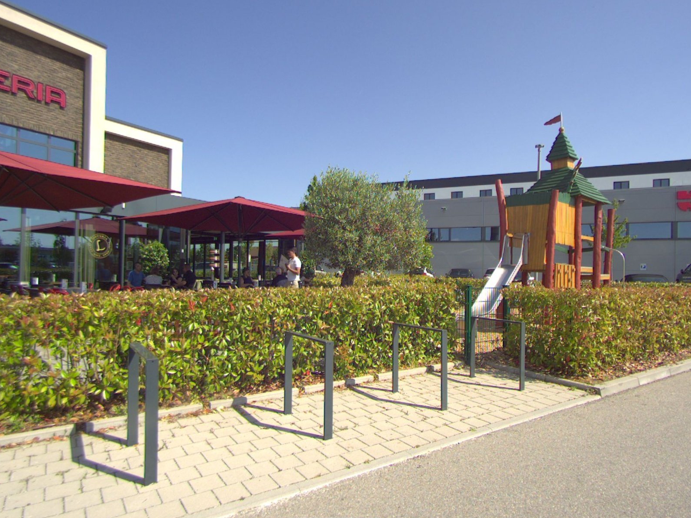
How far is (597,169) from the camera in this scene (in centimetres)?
5636

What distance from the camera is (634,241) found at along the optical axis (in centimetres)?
2934

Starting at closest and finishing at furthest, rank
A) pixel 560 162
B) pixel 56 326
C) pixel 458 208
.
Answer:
pixel 56 326, pixel 560 162, pixel 458 208

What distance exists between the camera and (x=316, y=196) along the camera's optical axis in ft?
21.3

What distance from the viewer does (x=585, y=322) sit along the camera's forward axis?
19.7 ft

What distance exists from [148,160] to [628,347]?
18186 mm

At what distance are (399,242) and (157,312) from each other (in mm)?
3972

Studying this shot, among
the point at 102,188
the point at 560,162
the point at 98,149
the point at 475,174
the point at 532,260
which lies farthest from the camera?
the point at 475,174

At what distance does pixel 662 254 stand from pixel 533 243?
80.3ft

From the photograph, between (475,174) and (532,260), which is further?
(475,174)

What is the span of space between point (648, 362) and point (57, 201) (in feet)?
38.8

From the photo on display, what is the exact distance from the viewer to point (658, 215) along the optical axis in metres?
29.0

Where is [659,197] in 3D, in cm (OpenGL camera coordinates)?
(2097, 397, -2900)

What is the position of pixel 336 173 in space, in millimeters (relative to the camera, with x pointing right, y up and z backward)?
(-143, 1270, -6564)

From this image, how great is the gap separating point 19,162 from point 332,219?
4.53m

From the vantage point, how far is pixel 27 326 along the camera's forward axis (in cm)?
346

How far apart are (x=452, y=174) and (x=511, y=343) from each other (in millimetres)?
60381

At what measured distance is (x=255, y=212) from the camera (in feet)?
42.6

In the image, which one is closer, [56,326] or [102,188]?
[56,326]

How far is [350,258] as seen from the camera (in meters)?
6.39

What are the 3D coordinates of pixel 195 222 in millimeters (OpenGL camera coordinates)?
(-4603, 1070, -12986)

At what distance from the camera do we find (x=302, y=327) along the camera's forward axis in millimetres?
5087

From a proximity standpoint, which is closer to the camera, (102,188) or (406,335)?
(406,335)
